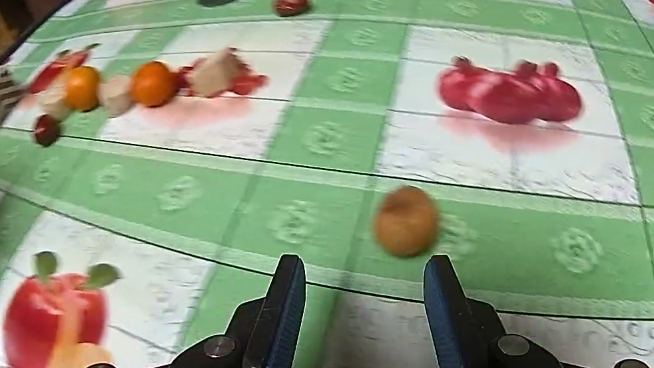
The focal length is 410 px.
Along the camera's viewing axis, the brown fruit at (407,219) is 0.15 m out.
